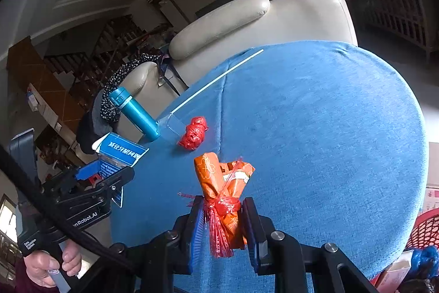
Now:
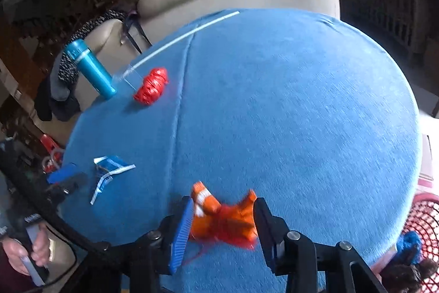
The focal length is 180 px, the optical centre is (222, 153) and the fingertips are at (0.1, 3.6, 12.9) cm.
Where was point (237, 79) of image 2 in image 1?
[265, 125]
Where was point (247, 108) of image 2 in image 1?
[273, 152]
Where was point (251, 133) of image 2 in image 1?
[276, 175]
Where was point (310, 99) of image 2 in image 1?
[325, 139]
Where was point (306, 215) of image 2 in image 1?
[316, 239]
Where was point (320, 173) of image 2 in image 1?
[329, 205]
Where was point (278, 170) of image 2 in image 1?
[296, 204]
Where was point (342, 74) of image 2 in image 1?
[353, 108]
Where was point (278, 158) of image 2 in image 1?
[296, 194]
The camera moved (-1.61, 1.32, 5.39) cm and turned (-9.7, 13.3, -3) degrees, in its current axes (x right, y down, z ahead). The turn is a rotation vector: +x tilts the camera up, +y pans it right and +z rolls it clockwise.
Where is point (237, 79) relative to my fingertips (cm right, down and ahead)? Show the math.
Same point in image 1: (265, 125)
Lens distortion: too large to triangulate
Depth by eye ≈ 26.9 cm
Right of the camera ≈ 2.5 cm
Down from the camera ≈ -11.7 cm
Offset = (right, down, depth) − fingertips = (2.5, -11.7, 26.9) − (0.1, 3.6, 12.9) = (2.4, -15.3, 14.0) cm
Between the fingers? no
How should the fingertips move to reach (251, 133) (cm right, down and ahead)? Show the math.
Same point in image 1: (276, 175)
Lens distortion: too large to triangulate
Depth by eye ≈ 20.2 cm
Right of the camera ≈ 3.4 cm
Down from the camera ≈ -2.2 cm
Offset = (right, down, depth) − fingertips = (3.4, -2.2, 20.2) − (0.1, 3.6, 12.9) = (3.3, -5.8, 7.3) cm
Between the fingers? no
